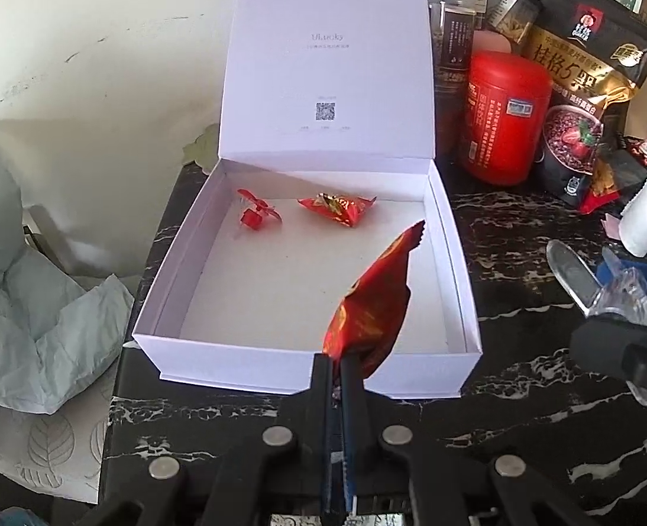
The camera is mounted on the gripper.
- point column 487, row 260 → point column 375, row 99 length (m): 0.196
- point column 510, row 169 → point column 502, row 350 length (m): 0.239
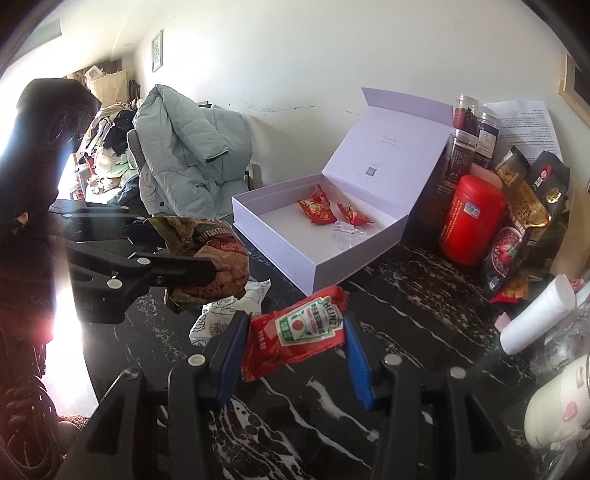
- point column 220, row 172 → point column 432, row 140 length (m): 0.790
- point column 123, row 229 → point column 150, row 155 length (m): 0.709
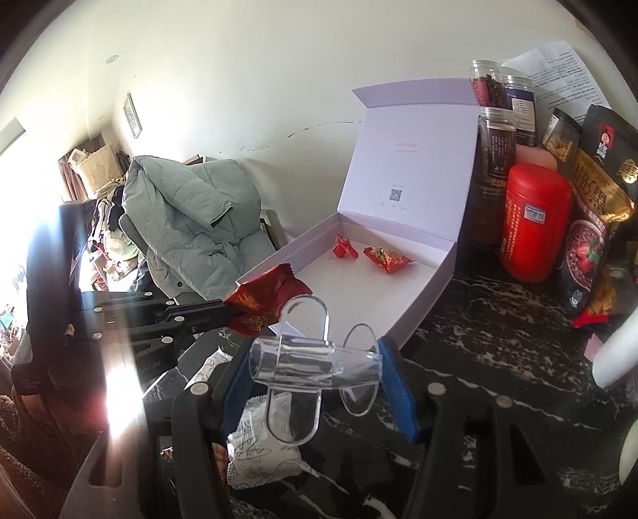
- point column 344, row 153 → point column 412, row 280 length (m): 0.426
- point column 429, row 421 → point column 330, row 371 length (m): 0.052
